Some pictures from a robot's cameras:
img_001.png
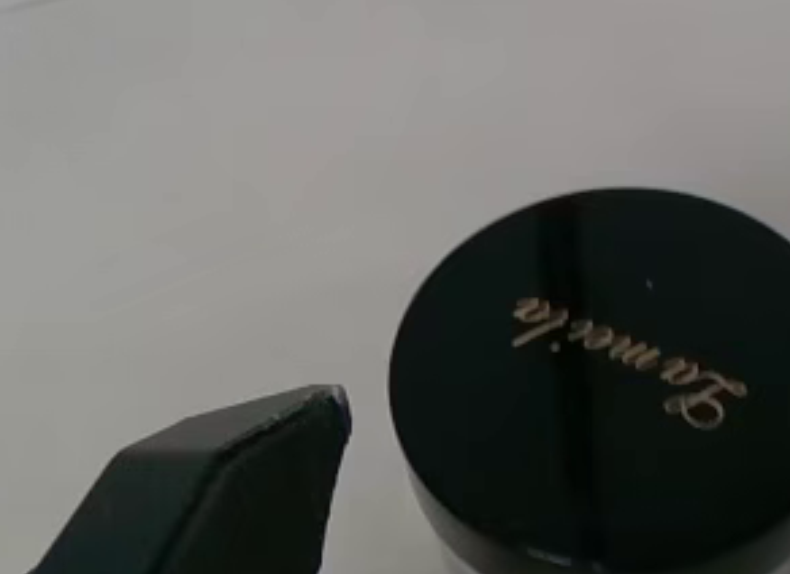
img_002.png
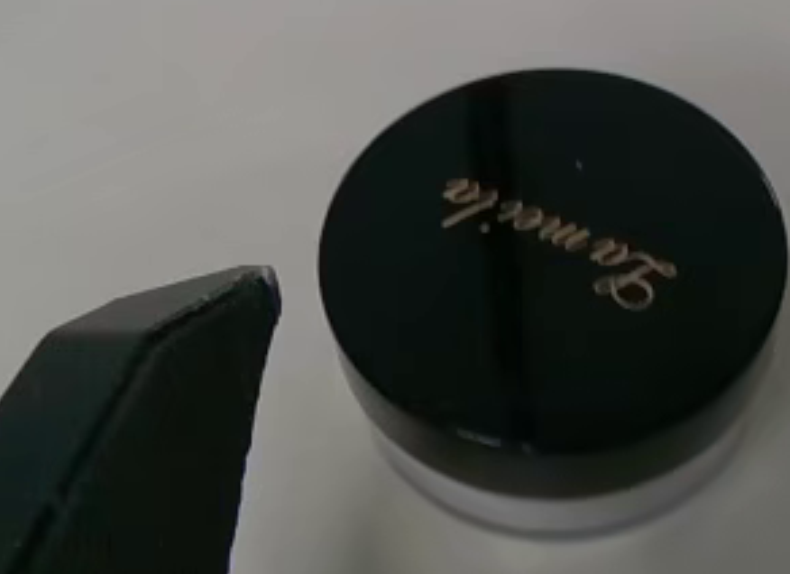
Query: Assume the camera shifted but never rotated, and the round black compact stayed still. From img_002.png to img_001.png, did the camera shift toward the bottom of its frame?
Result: No.
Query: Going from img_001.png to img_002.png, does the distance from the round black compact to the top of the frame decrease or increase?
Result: Decrease.
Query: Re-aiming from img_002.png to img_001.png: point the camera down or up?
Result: Up.
